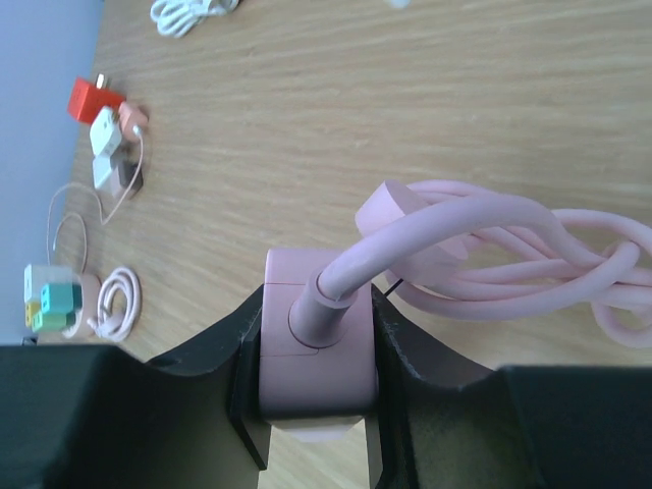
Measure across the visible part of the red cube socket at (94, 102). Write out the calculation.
True size ≈ 5.9 cm
Opposite edges: (87, 123), (101, 87)
Size in the image = √((101 − 87)² + (123 − 87)²) = 39 px
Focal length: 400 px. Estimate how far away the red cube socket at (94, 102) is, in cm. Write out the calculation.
Distance from the camera = focal length × true size ÷ size in the image = 400 × 5.9 ÷ 39 = 60.5 cm
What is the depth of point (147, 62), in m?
0.60
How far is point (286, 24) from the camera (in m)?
0.41
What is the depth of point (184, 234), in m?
0.49
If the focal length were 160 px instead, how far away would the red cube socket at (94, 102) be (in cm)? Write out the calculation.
Distance from the camera = focal length × true size ÷ size in the image = 160 × 5.9 ÷ 39 = 24.2 cm
